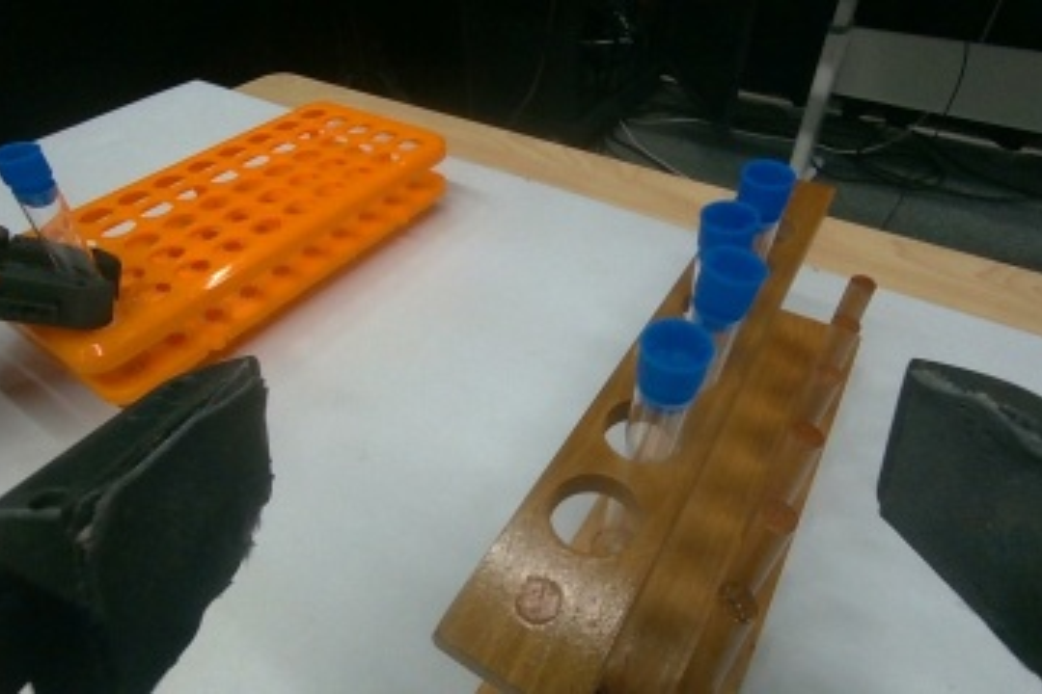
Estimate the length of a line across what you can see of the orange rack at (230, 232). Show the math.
Real size ~ 24.2 cm
Edge pixels: (37, 344), (418, 130)
Size in pixels = sqrt((418 - 37)**2 + (344 - 130)**2) = 437 px
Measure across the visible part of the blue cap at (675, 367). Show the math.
Real size ~ 2.0 cm
Edge pixels: (675, 319), (675, 406)
Size in pixels = 406 - 319 = 87 px
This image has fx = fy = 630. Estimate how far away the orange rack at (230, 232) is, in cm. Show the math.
Distance = focal length * real size / size in pixels = 630 * 24.2 / 437 = 34.9 cm
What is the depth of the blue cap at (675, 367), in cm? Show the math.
Distance = focal length * real size / size in pixels = 630 * 2.0 / 87 = 14.5 cm
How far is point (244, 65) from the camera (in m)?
1.37
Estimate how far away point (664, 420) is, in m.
0.15
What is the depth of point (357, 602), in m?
0.23
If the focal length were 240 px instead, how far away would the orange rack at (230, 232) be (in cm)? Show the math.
Distance = focal length * real size / size in pixels = 240 * 24.2 / 437 = 13.3 cm
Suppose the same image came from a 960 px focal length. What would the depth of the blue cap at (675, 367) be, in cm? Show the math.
Distance = focal length * real size / size in pixels = 960 * 2.0 / 87 = 22.1 cm
